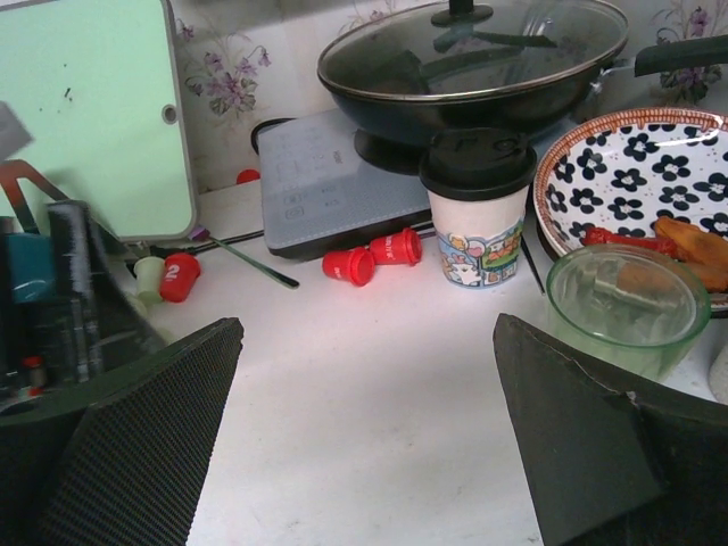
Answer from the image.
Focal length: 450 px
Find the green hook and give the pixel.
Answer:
not visible
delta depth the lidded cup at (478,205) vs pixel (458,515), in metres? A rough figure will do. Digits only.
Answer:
0.06
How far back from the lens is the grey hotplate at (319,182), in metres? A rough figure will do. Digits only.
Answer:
0.48
